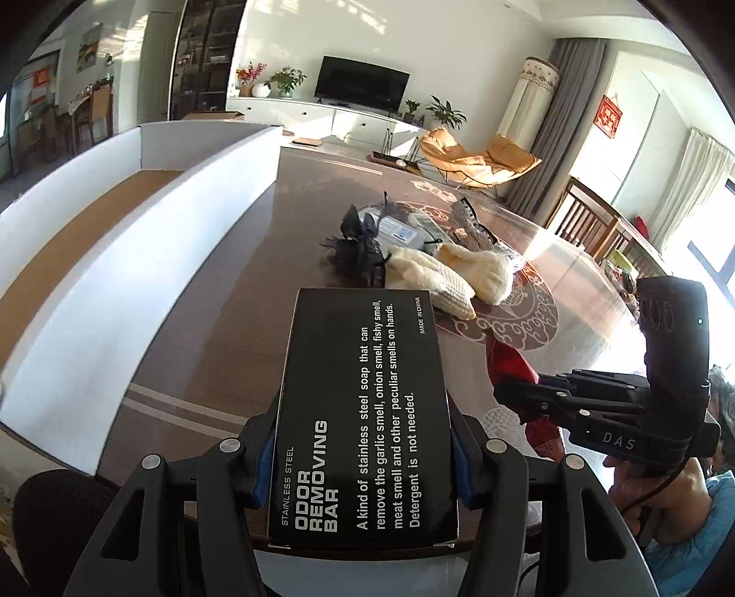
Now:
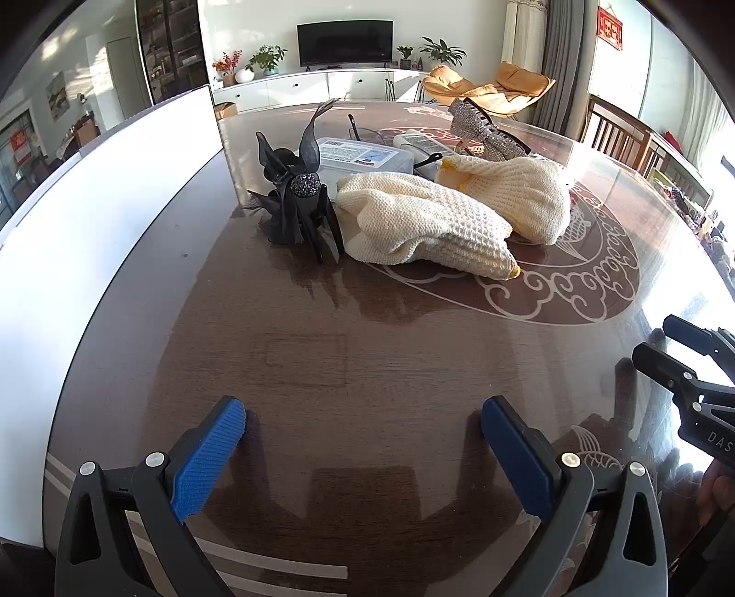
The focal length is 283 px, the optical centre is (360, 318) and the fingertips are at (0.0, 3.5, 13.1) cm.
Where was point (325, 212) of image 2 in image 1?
[380, 265]
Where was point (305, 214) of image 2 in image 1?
[371, 264]
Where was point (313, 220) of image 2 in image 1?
[374, 268]
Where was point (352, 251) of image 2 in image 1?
[390, 288]
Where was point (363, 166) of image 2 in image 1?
[399, 240]
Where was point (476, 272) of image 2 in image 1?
[452, 313]
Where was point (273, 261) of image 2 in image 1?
[328, 282]
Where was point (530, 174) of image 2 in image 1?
[491, 263]
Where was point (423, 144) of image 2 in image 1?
[428, 226]
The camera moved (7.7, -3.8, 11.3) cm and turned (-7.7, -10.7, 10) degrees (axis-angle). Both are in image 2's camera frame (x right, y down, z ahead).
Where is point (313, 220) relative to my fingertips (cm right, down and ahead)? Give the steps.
Match in image 1: (374, 268)
Lens distortion: small
With the camera's turn undone = (374, 268) rotated by (7.7, 10.7, -10) degrees = (416, 219)
Shift in x = 416 - 313 = 103 px
Pixels from centre = 416 - 360 = 56 px
Depth = (focal length × move right - pixels from centre × move ahead) / shift = (283 × 7.7 - 56 × 11.3) / 103 = (2179.1 - 632.8) / 103 = 1546.3 / 103 = 15.0 cm
Right of the camera ≈ -2.6 cm
Down from the camera ≈ -5.5 cm
Offset = (right, down, depth) - fingertips = (-2.6, -5.5, 15.0) - (0.0, 3.5, 13.1) = (-2.6, -9.0, 1.9) cm
Would closing now pinch that exact spot? no
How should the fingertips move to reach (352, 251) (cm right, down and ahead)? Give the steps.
Match in image 1: (390, 288)
Lens distortion: small
With the camera's turn undone = (390, 288) rotated by (7.7, 10.7, -10) degrees = (437, 237)
Shift in x = 437 - 352 = 85 px
Pixels from centre = 437 - 360 = 77 px
Depth = (focal length × move right - pixels from centre × move ahead) / shift = (283 × 7.7 - 77 × 11.3) / 85 = (2179.1 - 870.1) / 85 = 1309 / 85 = 15.4 cm
Right of the camera = (x - centre x) × depth / focal length = (352 - 360) × 15.4 / 283 = -0.4 cm
Down from the camera = (y - centre y) × depth / focal length = (251 - 318) × 15.4 / 283 = -3.6 cm
Offset = (right, down, depth) - fingertips = (-0.4, -3.6, 15.4) - (0.0, 3.5, 13.1) = (-0.4, -7.1, 2.3) cm
Would closing now pinch that exact spot? no
